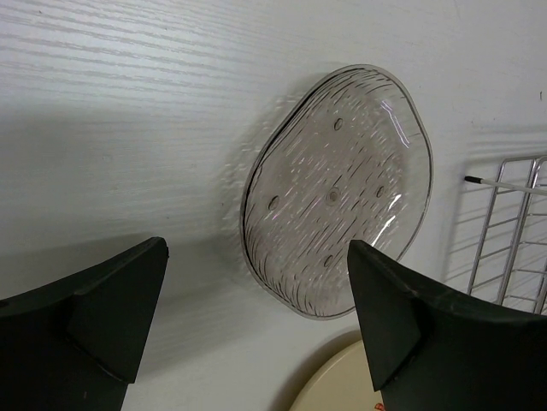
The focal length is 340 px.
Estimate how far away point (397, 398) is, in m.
0.09
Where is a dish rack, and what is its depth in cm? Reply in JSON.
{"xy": [502, 186], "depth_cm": 27.0}
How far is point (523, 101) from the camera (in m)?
0.32
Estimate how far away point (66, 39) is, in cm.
12.4
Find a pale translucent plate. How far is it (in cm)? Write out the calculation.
Pixel: (340, 175)
Edge pixels: (264, 286), (412, 102)
Size in the image = sqrt((412 - 264)^2 + (286 - 102)^2) = 236 px
True size: about 16.2 cm
Depth = focal length * true size / size in the image = 340 * 16.2 / 236 = 23.3 cm
